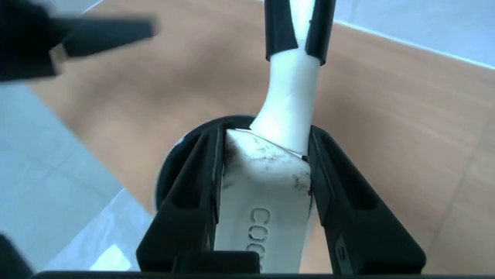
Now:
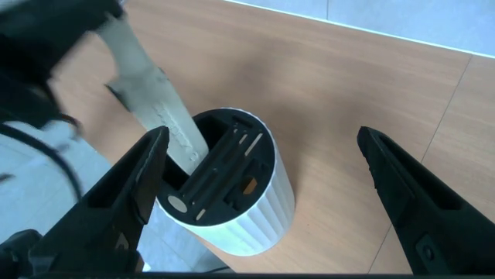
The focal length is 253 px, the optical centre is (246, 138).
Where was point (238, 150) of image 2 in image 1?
hidden
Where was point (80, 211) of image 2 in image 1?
on the gripper
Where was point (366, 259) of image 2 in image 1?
out of view
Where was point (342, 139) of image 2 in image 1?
[365, 156]
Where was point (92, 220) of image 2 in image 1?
on the gripper
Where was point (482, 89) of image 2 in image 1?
out of view
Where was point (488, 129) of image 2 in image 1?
out of view
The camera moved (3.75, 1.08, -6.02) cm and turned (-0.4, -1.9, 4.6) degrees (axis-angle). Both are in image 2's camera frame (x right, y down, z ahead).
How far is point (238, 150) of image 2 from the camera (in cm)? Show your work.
In image 1: hidden, so can't triangulate
Depth ≈ 29.4 cm
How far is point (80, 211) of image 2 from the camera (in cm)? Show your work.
In image 1: it moves with the camera, so can't triangulate
Depth ≈ 7.4 cm
